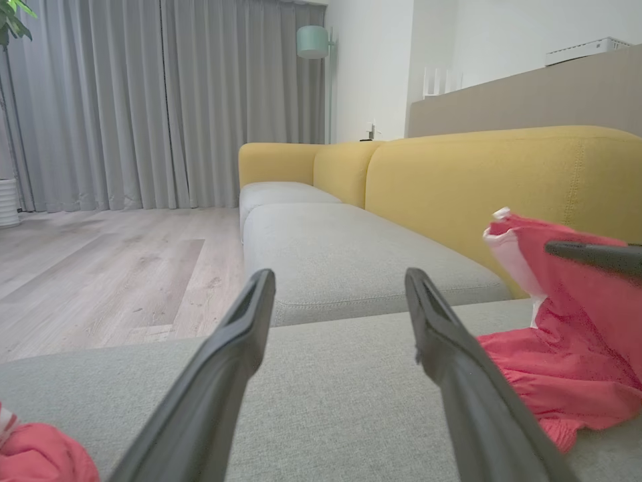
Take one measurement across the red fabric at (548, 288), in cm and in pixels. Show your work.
Actual size ≈ 19.5 cm
Edge pixels: (502, 219), (634, 416)
Apparent size = √((634 - 502)² + (416 - 219)²) = 237 px
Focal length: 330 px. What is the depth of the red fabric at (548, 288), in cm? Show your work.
Depth = focal length · actual size / apparent size = 330 · 19.5 / 237 = 27.2 cm
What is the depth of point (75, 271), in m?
1.613
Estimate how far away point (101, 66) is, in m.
2.891
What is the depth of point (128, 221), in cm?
270.7
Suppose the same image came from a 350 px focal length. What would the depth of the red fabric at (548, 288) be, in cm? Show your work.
Depth = focal length · actual size / apparent size = 350 · 19.5 / 237 = 28.8 cm
